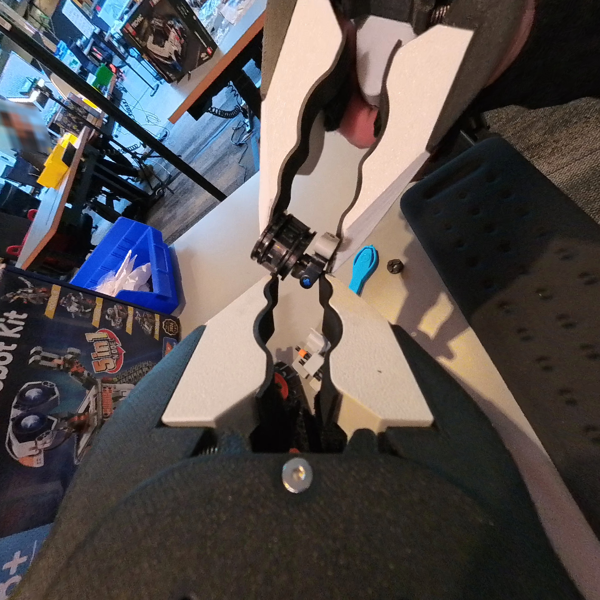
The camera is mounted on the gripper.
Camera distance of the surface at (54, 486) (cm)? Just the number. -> 24.4
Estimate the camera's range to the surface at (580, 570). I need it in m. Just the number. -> 0.147
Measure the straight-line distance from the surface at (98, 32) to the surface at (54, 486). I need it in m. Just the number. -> 6.140
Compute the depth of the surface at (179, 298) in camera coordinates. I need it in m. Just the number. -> 0.483
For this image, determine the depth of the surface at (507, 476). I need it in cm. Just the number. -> 5.2
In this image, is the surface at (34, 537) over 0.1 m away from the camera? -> yep
